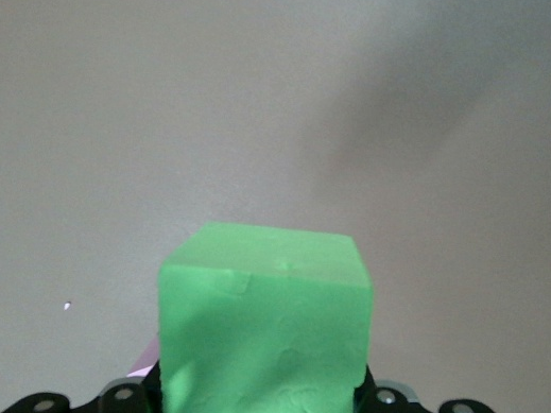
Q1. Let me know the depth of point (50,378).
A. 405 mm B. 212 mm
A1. A. 405 mm

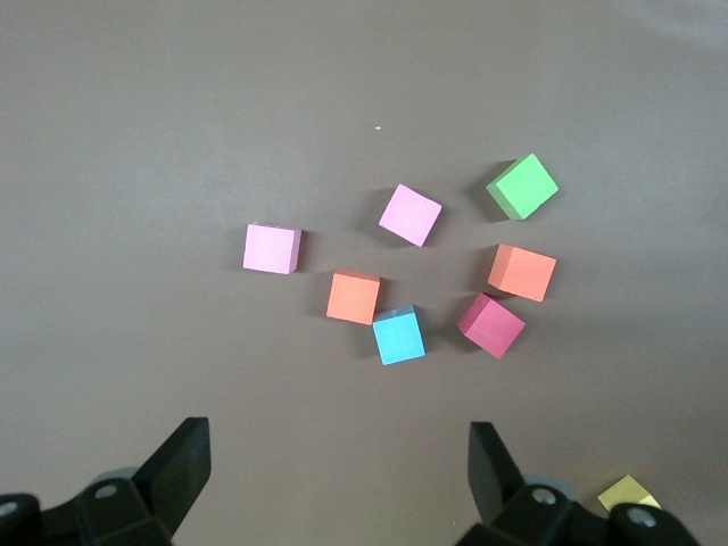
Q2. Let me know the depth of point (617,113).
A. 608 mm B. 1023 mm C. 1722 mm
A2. A. 608 mm

